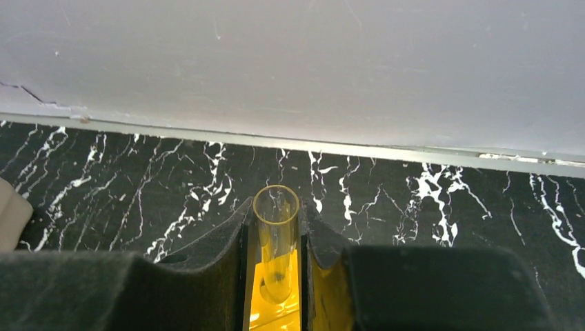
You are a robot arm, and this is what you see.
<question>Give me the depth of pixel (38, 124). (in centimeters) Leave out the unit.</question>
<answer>39.8</answer>
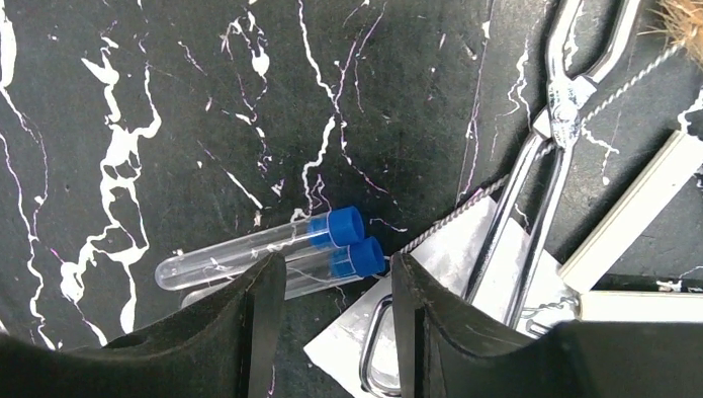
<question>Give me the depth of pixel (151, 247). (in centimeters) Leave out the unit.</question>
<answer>17.5</answer>
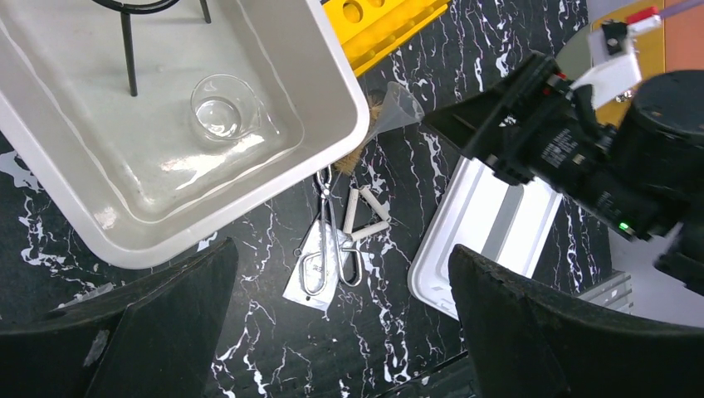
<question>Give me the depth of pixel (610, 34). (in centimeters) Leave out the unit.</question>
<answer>28.5</answer>
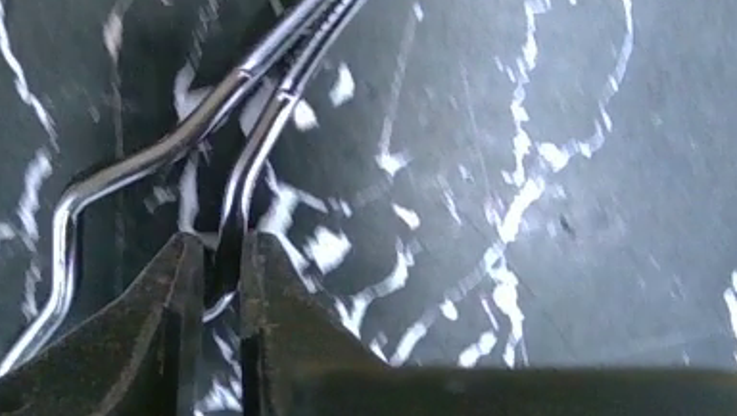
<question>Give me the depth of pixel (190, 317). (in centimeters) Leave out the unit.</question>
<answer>13.3</answer>
